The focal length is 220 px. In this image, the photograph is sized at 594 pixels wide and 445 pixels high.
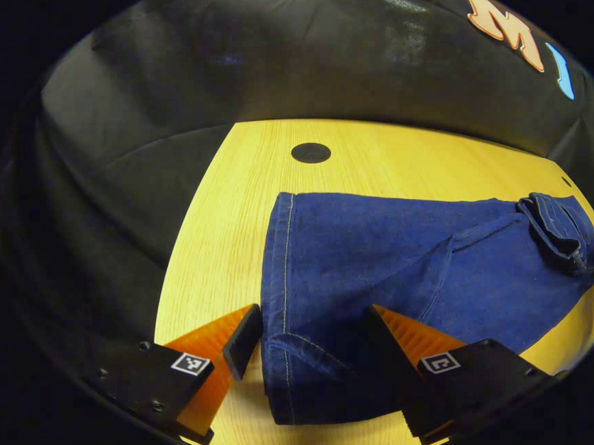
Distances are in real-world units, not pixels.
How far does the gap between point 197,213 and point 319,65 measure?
1.022 ft

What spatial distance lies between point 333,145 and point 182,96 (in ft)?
0.941

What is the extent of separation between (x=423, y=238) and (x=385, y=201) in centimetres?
6.3

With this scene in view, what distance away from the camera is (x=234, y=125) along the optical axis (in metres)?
0.365

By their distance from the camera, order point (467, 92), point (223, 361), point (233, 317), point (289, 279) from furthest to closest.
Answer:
point (467, 92), point (289, 279), point (233, 317), point (223, 361)

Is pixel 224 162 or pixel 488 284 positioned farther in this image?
pixel 224 162

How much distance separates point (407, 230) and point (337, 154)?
0.551 feet

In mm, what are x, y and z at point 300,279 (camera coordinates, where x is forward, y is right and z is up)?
(174, 2, -53)

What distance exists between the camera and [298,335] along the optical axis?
0.140 metres

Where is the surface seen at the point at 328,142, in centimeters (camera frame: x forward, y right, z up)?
(32.1, 4.8, 14.3)

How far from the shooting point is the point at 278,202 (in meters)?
0.229

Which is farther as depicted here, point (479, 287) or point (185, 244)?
point (185, 244)

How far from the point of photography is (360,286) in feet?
0.545

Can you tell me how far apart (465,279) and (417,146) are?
0.278 metres

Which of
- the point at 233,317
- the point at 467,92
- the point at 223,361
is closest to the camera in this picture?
the point at 223,361

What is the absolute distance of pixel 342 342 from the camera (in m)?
0.134

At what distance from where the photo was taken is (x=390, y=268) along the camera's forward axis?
0.572ft

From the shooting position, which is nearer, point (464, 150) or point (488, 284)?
point (488, 284)

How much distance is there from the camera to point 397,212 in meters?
0.215

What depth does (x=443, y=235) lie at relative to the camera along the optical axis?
19.1 cm

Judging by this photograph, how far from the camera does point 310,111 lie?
354 millimetres

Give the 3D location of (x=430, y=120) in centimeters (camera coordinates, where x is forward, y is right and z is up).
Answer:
(35.0, 27.6, 24.4)

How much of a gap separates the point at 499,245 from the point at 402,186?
0.157 metres
